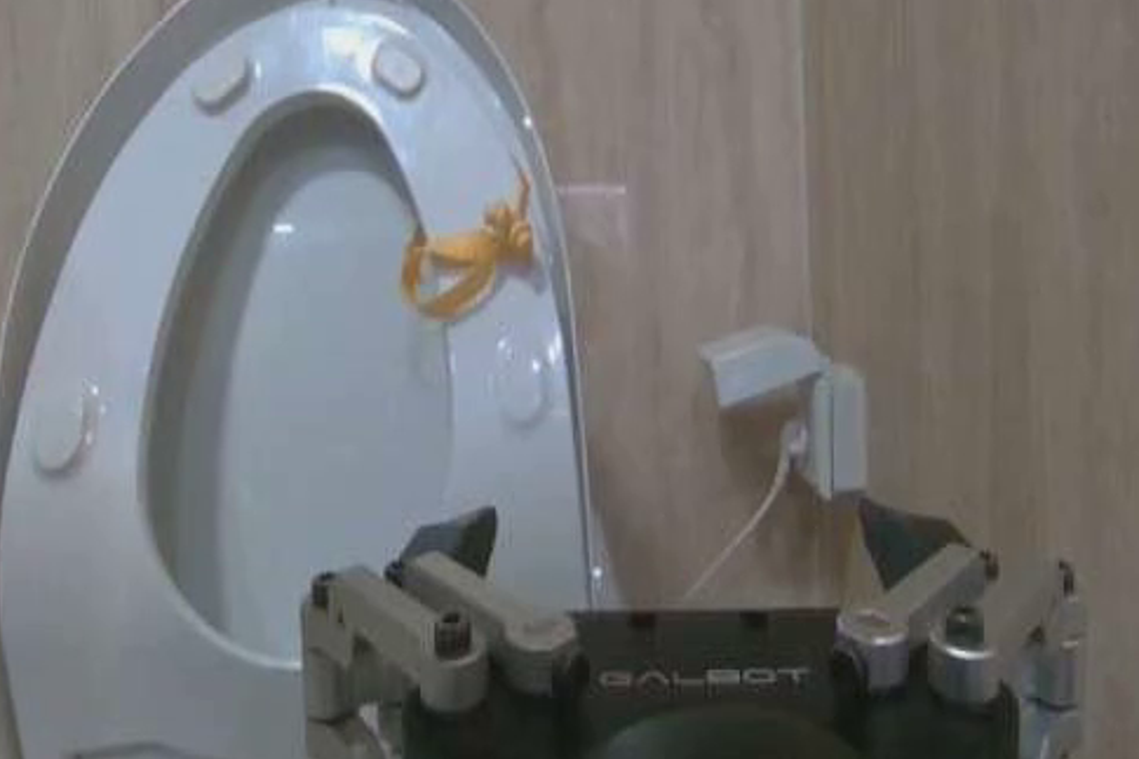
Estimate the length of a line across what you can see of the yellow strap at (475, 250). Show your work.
Actual span ≈ 9.6 cm
Opposite edges: (402, 292), (527, 221)
Span in pixels = √((527 − 402)² + (292 − 221)²) = 144 px
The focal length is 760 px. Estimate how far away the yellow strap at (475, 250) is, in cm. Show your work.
Depth = focal length × actual span ÷ span in pixels = 760 × 9.6 ÷ 144 = 50.7 cm
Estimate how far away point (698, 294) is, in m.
0.86
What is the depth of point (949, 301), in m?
0.56
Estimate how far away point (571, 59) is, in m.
0.85
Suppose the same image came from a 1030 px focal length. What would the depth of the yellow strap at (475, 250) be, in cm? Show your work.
Depth = focal length × actual span ÷ span in pixels = 1030 × 9.6 ÷ 144 = 68.7 cm
